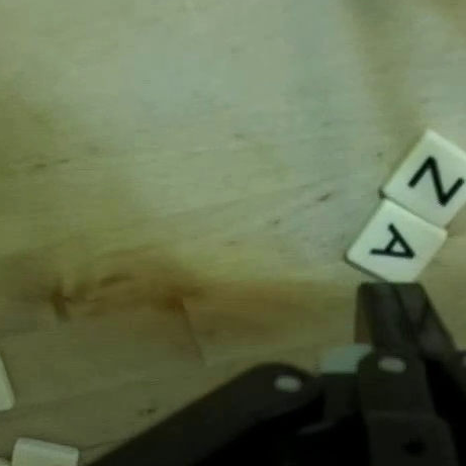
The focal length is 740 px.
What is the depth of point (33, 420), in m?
0.217
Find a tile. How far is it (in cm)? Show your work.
Position in the image: (438, 176)
Edges: (413, 213), (458, 146)
Size in pixels = sqrt((458 - 413)^2 + (213 - 146)^2) = 81 px
Real size ≈ 1.9 cm
Depth = focal length * real size / size in pixels = 740 * 1.9 / 81 = 17.4 cm
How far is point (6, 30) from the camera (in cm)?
16.7
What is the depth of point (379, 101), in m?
0.174
